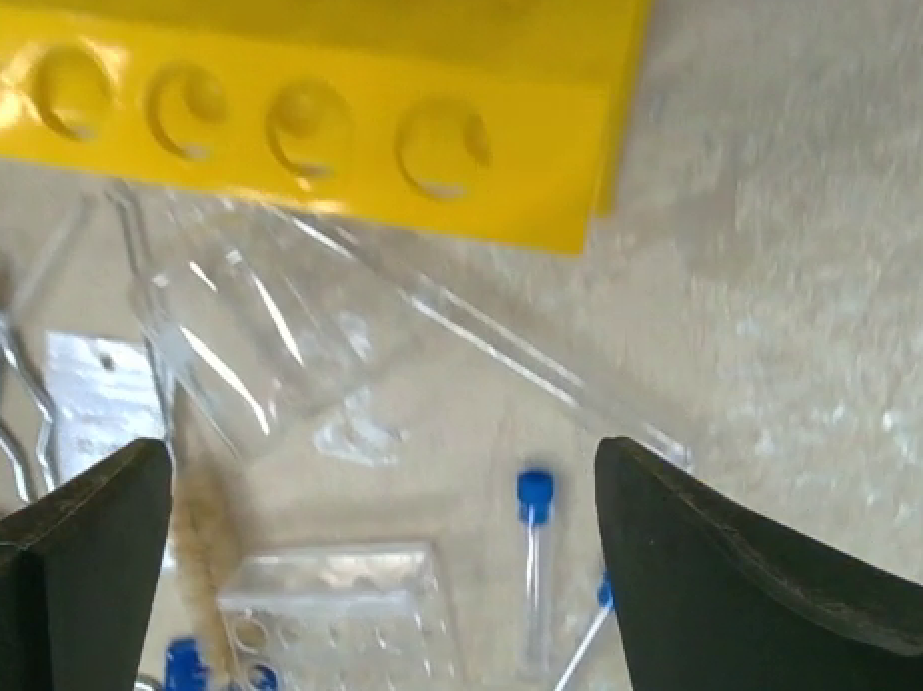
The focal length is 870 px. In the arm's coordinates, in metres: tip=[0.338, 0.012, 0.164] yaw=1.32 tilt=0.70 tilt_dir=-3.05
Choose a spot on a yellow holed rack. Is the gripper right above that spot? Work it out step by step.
Yellow holed rack: at (329, 69)
Where the gripper would land: (509, 301)
Error right in the picture ≈ -0.030 m
Error up in the picture ≈ 0.068 m
Picture right, in the arm's axes = (cos(yaw), sin(yaw)) = (cos(1.32), sin(1.32)) = (0.248, 0.969)
Picture up, in the arm's axes = (-sin(yaw), cos(yaw)) = (-0.969, 0.248)
Move = error right · picture right + error up · picture up = -0.030 · (0.248, 0.969) + 0.068 · (-0.969, 0.248) = (-0.073, -0.012) m
Target = tip + move = (0.338, 0.012) + (-0.073, -0.012) = (0.265, 0.000) m
Length of the move = √((-0.073)² + (-0.012)²) = 0.074 m
Lined up (within 0.02 m)? 0.074 ≥ 0.02, so no
